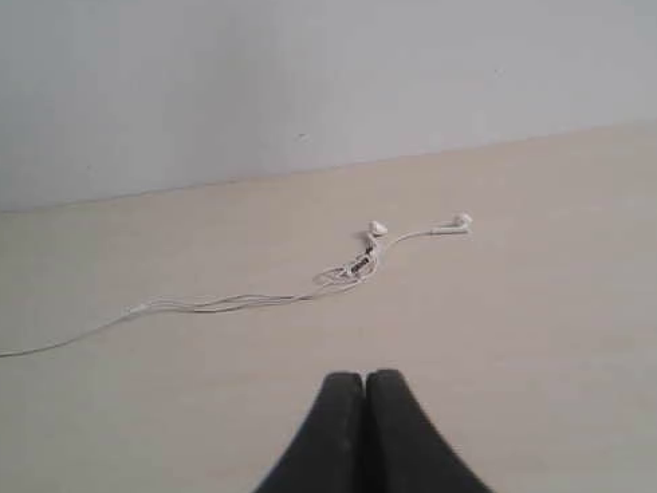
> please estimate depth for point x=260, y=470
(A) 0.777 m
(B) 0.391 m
(B) 0.391 m
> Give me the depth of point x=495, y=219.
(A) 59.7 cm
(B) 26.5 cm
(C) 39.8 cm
(A) 59.7 cm
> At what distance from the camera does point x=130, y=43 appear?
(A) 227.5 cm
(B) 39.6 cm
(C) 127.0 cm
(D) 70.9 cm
(D) 70.9 cm
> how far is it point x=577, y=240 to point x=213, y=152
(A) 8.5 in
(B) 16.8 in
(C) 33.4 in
(B) 16.8 in
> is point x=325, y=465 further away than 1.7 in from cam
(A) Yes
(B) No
(A) Yes
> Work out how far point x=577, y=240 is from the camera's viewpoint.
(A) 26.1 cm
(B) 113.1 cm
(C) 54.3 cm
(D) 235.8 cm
(C) 54.3 cm
